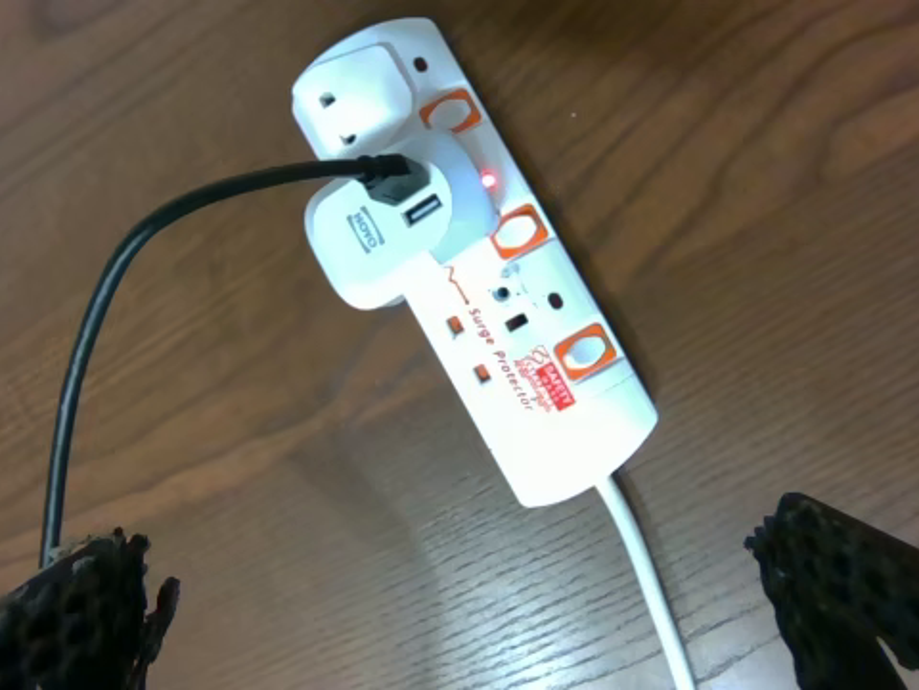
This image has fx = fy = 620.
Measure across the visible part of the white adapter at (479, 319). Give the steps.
Real span ≈ 20.3 cm
Edge pixels: (325, 53), (579, 491)
Span in the image = √((579 - 325)² + (491 - 53)²) = 506 px
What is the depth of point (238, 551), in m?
0.32
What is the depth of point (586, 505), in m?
0.27
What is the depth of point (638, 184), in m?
0.26
